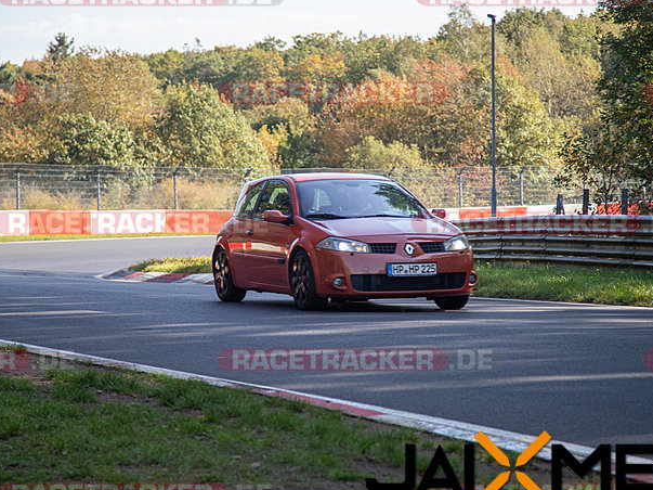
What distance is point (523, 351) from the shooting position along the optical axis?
8.34 metres

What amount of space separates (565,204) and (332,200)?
3575 centimetres

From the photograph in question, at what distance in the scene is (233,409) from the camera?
606cm

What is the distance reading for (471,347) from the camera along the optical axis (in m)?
8.61

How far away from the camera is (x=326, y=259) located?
11434 millimetres

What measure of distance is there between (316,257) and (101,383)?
15.6 ft

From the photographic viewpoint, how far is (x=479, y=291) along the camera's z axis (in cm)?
1434

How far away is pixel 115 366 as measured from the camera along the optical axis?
7.91m

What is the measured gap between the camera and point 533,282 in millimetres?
14376

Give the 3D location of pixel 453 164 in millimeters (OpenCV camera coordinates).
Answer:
(8647, -5506, 69685)

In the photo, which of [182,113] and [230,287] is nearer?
[230,287]

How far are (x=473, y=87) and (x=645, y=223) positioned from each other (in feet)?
185

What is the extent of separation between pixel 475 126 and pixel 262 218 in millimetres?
57828

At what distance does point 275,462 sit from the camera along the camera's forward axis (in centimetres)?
489

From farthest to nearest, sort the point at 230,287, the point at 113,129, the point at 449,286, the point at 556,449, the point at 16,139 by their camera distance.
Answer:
the point at 16,139 > the point at 113,129 > the point at 230,287 > the point at 449,286 > the point at 556,449

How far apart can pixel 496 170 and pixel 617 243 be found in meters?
28.0

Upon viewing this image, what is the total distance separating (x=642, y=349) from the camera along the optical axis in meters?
8.30

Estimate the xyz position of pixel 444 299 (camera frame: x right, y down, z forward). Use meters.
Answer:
(1.39, 0.64, 12.00)

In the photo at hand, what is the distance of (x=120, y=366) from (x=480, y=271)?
9.42 m

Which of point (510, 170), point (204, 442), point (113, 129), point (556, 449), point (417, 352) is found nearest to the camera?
point (556, 449)

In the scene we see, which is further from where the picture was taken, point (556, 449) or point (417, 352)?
point (417, 352)

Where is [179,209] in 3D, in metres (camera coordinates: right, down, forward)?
(-6.17, -1.47, 43.12)

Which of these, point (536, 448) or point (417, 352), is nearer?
point (536, 448)
